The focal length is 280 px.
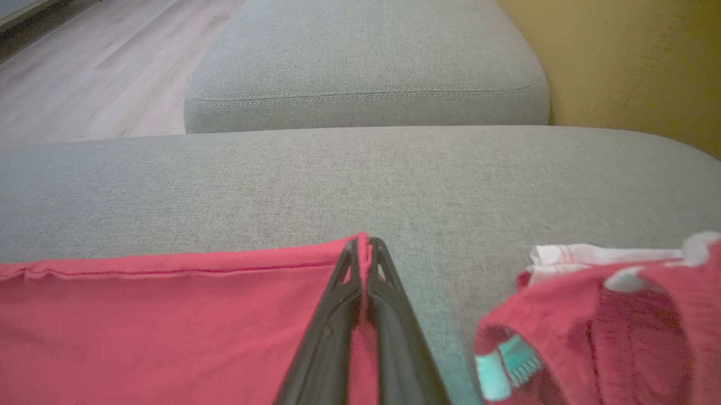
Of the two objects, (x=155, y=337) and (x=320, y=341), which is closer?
(x=320, y=341)

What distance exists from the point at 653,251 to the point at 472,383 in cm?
13.7

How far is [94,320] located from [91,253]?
6.1 cm

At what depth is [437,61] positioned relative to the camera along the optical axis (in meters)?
0.368

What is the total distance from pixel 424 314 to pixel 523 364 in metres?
0.048

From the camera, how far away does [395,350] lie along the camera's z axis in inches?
2.44

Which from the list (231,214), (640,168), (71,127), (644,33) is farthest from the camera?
(71,127)

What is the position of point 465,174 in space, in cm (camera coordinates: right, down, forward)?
(8.1, -3.9, 21.4)

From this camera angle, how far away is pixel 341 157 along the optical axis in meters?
0.233

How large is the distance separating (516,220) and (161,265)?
0.711ft

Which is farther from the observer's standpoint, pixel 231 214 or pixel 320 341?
pixel 231 214

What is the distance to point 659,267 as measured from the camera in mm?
104

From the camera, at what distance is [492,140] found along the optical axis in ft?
0.821

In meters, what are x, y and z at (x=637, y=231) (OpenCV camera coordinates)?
(0.182, 0.004, 0.176)

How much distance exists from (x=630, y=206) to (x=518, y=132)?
0.366 feet

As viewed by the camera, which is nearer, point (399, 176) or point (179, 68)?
point (399, 176)

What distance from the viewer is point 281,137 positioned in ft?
0.889

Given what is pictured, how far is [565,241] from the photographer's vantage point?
0.558ft

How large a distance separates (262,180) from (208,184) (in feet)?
0.139

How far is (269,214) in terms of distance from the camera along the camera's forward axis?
0.190m

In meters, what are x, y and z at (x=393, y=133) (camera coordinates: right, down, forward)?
(0.030, -0.086, 0.262)

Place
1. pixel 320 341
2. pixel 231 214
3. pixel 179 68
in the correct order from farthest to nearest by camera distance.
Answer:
pixel 179 68 > pixel 231 214 > pixel 320 341

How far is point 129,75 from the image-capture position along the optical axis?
45.87 inches
